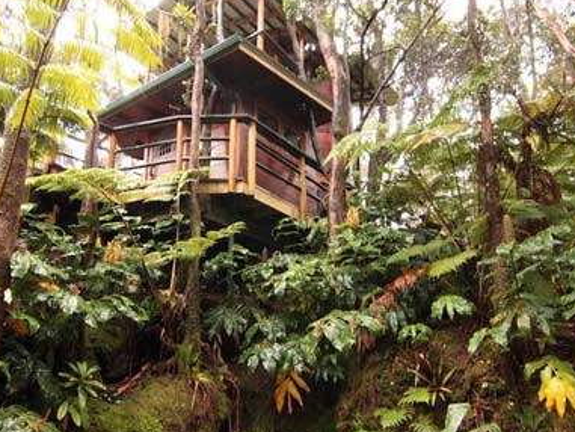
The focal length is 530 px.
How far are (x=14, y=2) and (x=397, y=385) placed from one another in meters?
4.66

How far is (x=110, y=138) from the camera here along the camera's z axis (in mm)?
9477

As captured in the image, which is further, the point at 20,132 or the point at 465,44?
the point at 465,44

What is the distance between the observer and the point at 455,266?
505cm

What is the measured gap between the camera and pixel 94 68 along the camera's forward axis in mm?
4390

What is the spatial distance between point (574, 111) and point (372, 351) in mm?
3095

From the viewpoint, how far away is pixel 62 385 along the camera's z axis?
4290 millimetres

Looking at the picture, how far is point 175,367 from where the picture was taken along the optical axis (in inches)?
210

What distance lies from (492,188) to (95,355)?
14.4 ft

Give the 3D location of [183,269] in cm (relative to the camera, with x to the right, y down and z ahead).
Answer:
(-124, 65, 627)

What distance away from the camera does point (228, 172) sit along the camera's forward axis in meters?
7.75

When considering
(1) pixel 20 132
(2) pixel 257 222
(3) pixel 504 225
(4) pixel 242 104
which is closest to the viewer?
(1) pixel 20 132

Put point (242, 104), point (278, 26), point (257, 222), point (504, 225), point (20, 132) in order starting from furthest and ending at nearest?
1. point (278, 26)
2. point (242, 104)
3. point (257, 222)
4. point (504, 225)
5. point (20, 132)

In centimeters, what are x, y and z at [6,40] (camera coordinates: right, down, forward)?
(-218, -135, 421)

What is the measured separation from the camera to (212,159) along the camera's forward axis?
780 cm

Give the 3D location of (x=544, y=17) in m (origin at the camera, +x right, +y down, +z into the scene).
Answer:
(1.73, -1.33, 3.74)

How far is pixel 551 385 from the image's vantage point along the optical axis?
399cm

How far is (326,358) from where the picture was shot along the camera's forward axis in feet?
17.2

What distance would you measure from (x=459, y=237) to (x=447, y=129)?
135 cm

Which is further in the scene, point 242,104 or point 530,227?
point 242,104

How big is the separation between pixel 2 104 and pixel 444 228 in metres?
4.64

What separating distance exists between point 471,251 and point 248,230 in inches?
177

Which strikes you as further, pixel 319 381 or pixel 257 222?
pixel 257 222
